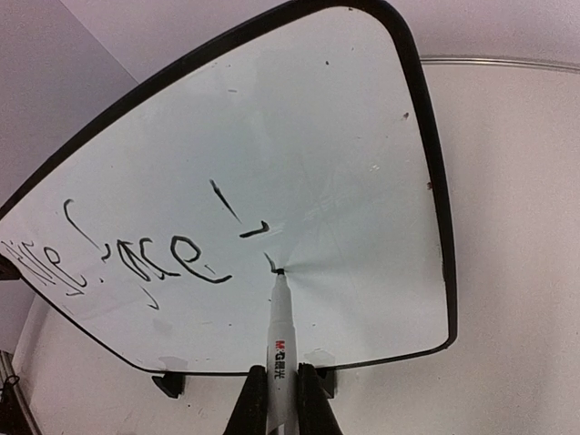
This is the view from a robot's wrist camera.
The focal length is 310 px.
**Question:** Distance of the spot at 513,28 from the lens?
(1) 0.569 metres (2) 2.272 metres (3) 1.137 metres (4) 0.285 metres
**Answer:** (4) 0.285 metres

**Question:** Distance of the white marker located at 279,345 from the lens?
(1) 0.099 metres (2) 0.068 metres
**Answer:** (1) 0.099 metres

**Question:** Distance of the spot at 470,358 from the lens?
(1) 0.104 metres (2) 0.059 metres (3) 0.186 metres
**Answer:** (3) 0.186 metres

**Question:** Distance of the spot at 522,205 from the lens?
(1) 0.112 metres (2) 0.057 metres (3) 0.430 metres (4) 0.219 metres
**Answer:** (4) 0.219 metres

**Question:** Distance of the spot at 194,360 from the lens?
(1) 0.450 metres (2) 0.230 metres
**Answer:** (2) 0.230 metres

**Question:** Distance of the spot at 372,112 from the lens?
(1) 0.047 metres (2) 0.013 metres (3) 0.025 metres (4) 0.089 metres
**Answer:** (4) 0.089 metres

